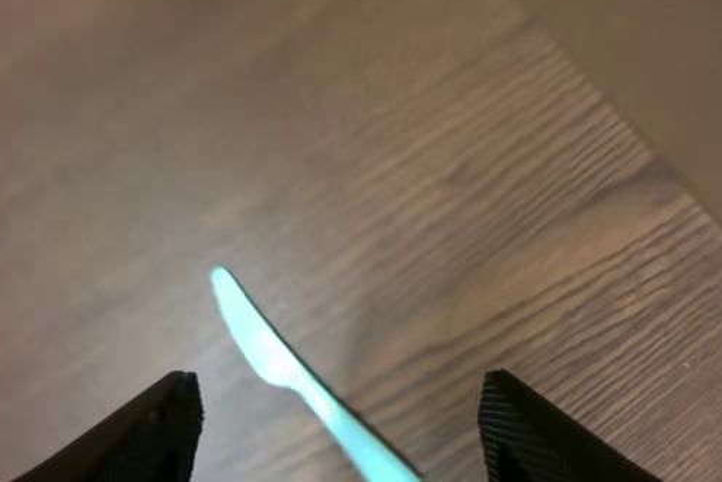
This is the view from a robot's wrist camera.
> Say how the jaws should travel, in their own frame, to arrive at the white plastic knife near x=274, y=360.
3.4 centimetres to the left; 11.4 centimetres down; 13.9 centimetres forward
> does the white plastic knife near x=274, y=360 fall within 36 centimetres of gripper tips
yes
